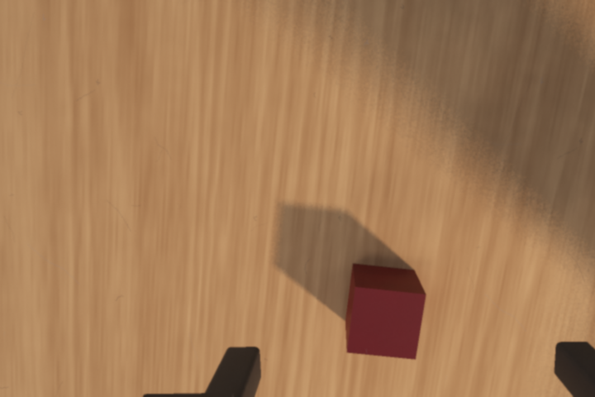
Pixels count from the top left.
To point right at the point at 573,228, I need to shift 0.099 metres right and 0.008 metres up.
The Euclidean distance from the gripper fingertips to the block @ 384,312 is 0.086 metres.
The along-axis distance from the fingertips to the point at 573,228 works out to 0.116 metres.
